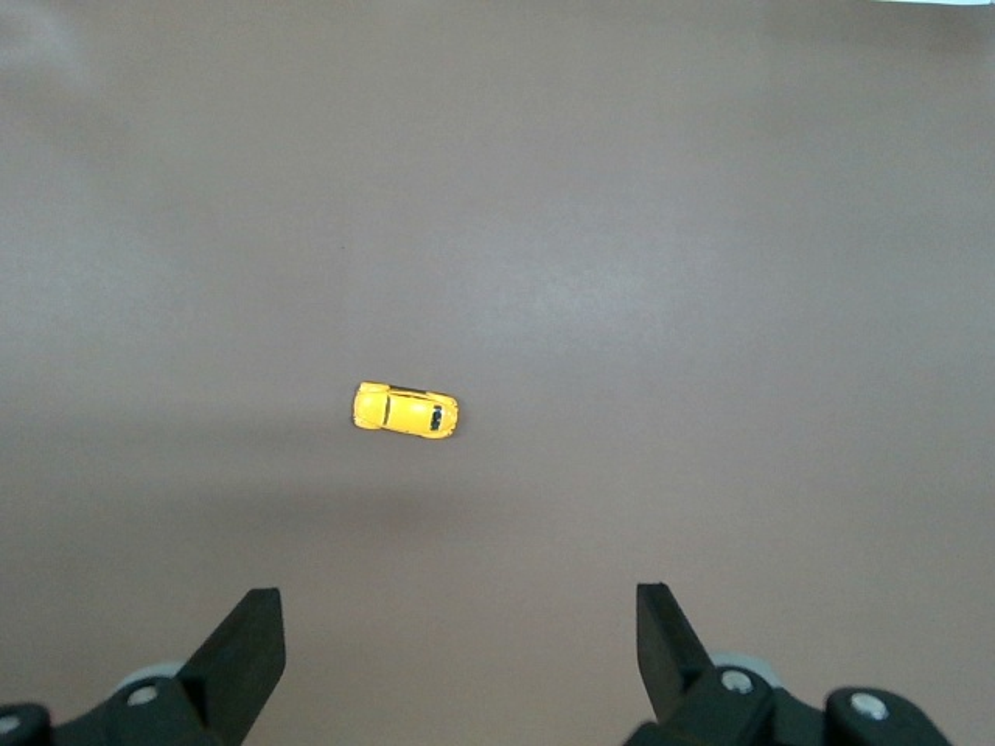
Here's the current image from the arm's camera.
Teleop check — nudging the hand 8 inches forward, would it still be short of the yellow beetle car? Yes
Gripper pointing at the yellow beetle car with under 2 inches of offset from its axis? No
